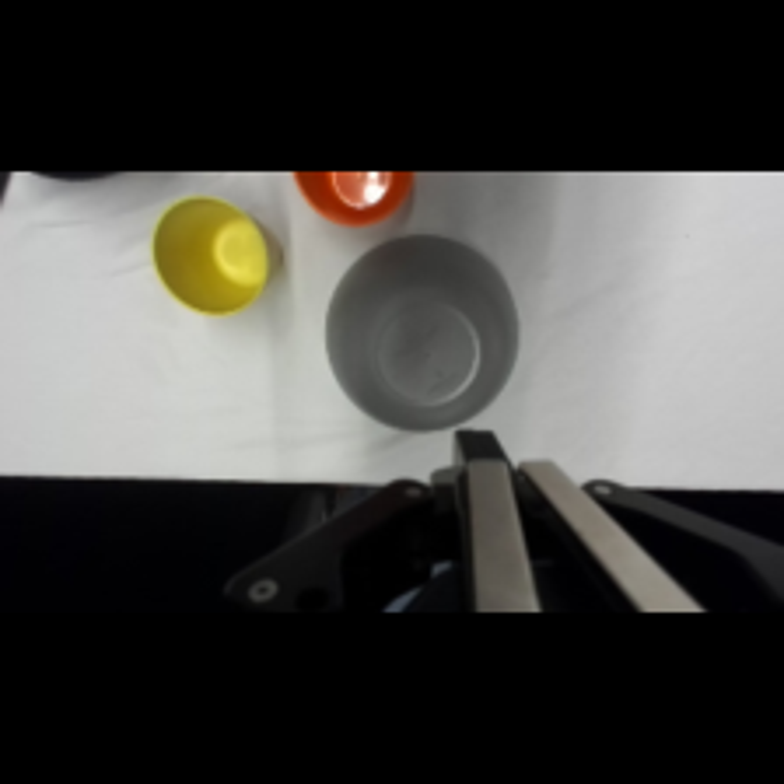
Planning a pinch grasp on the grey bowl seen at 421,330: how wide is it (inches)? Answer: 6.1 inches
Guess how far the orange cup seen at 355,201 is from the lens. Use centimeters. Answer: 35.1 centimeters
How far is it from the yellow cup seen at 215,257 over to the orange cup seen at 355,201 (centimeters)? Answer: 12.9 centimeters
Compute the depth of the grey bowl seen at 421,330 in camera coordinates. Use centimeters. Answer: 32.8 centimeters
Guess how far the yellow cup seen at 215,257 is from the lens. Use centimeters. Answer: 36.3 centimeters
